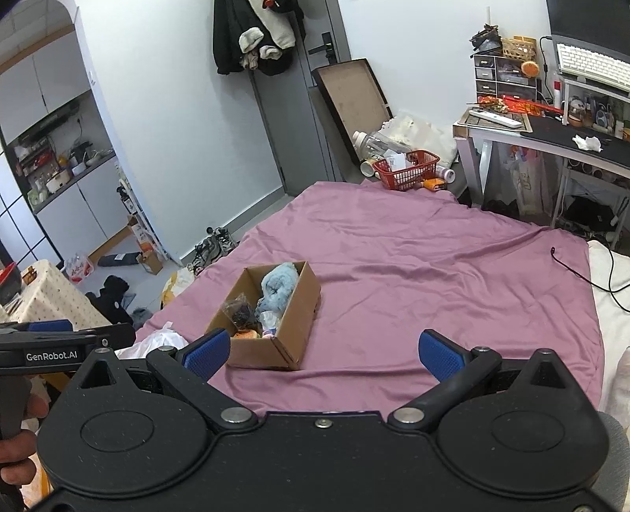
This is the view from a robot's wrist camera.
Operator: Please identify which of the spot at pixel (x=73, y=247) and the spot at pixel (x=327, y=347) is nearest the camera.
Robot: spot at pixel (x=327, y=347)
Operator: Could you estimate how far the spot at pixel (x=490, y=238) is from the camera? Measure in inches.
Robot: 24
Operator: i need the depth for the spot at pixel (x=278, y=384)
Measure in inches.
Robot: 18
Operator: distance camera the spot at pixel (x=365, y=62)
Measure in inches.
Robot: 43
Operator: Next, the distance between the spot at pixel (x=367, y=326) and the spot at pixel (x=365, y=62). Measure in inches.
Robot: 45
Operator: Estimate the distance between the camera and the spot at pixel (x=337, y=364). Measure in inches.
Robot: 18
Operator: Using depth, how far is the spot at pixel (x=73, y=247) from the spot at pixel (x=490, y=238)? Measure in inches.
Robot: 114
